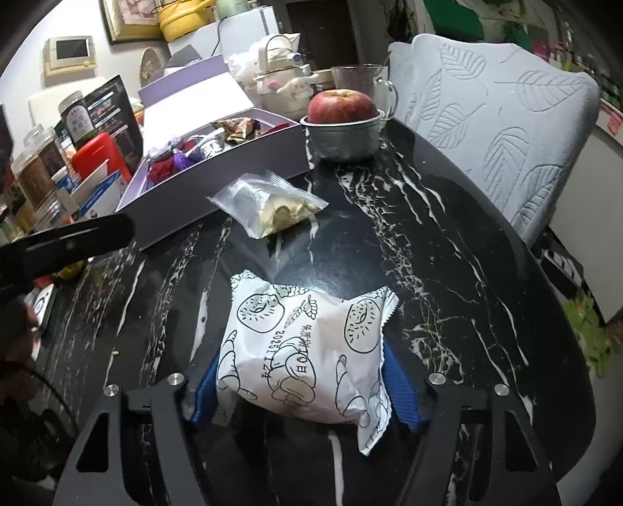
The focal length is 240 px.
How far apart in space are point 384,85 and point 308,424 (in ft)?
1.239

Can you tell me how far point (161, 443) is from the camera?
0.042 metres

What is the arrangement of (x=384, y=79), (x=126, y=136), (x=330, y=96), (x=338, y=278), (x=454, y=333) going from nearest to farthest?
(x=454, y=333) → (x=338, y=278) → (x=330, y=96) → (x=384, y=79) → (x=126, y=136)

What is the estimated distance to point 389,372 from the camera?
0.087 m

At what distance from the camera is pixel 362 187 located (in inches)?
8.77

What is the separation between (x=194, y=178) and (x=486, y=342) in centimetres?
27.5

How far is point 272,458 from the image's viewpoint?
0.091 metres

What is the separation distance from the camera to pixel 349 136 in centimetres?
21.8

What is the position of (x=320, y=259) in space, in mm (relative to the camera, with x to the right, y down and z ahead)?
(10, -5, 172)

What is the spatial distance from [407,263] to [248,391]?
127mm

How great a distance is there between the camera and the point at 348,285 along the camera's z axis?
0.153 metres

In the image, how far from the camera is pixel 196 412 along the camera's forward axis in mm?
61

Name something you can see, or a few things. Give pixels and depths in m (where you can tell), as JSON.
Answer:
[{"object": "white printed bread packet", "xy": [307, 350], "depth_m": 0.086}, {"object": "clear zip bag", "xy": [268, 209]}, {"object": "cluttered black marble table", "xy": [447, 248], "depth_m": 0.155}]

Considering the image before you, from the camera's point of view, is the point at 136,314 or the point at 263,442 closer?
the point at 263,442

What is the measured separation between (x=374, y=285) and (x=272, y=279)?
7.0 cm

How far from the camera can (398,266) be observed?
0.505ft

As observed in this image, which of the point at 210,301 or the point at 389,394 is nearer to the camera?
the point at 389,394

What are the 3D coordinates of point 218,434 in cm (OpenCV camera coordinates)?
(-4.8, 9.3, 10.2)
